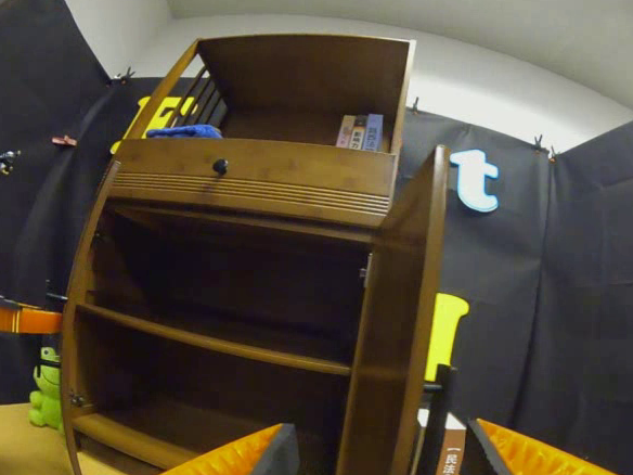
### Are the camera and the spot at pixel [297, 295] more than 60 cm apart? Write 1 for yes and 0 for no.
1

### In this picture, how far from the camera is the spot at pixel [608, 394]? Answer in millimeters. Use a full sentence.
The camera is separated from the spot at pixel [608, 394] by 564 mm.

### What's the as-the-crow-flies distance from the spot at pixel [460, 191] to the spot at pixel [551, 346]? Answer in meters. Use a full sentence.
The distance separating the spot at pixel [460, 191] and the spot at pixel [551, 346] is roughly 0.672 m.

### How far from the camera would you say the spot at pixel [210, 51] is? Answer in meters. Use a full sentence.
Seen from the camera, the spot at pixel [210, 51] lies at a depth of 0.830 m.

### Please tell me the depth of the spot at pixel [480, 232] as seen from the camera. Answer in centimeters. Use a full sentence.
From where the picture was taken, the spot at pixel [480, 232] is about 108.1 cm away.

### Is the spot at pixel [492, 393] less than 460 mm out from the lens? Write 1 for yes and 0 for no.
0

